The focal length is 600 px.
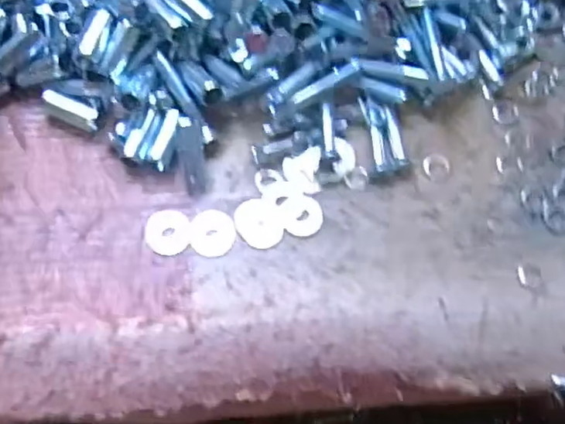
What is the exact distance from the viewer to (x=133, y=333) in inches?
11.31

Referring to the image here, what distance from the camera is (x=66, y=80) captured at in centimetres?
34.3

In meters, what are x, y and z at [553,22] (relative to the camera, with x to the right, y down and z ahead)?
(0.169, -0.118, 0.372)

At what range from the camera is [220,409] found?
0.285m

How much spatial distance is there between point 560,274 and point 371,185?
108 mm

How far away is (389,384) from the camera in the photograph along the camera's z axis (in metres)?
0.284

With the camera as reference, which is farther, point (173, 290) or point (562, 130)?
point (562, 130)

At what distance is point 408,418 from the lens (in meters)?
0.687

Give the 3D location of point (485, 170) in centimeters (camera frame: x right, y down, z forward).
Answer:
(11.4, -2.3, 33.5)

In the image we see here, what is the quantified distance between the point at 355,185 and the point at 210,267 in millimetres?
92

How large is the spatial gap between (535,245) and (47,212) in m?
0.261

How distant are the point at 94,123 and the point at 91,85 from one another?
0.022 metres

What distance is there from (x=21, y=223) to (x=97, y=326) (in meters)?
0.075

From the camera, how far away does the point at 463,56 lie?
0.360 m

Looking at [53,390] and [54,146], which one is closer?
[53,390]

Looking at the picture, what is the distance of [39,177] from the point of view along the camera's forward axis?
33.3cm

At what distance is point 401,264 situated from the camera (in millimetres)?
309

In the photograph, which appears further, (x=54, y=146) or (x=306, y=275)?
(x=54, y=146)

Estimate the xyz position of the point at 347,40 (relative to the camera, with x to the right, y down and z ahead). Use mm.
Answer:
(38, -98, 344)

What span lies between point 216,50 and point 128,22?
52 millimetres

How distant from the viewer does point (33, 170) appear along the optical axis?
0.336 m
